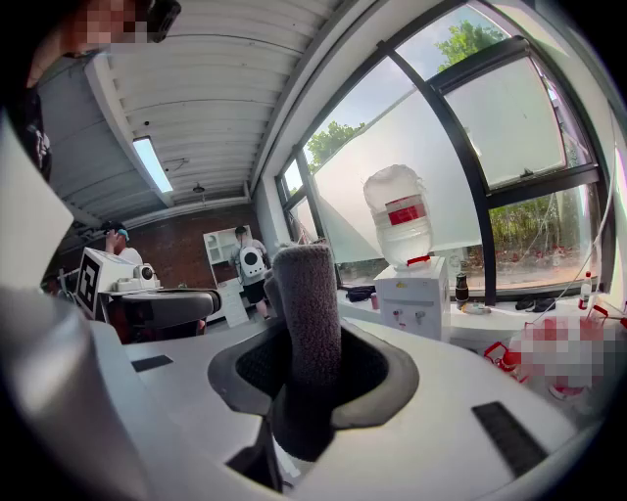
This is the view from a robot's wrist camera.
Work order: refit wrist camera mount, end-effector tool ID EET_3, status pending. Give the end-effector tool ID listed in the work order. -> EET_3
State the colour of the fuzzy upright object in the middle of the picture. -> Dark grey.
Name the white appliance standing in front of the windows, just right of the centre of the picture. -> It is a water dispenser with a large clear bottle on top.
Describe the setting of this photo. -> It is an indoor room with large black-framed windows, a brick wall and a white ribbed ceiling.
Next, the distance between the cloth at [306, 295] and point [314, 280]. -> Close to 0.9 centimetres.
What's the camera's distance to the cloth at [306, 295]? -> About 7.4 centimetres.
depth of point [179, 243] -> Depth: 246.3 centimetres.
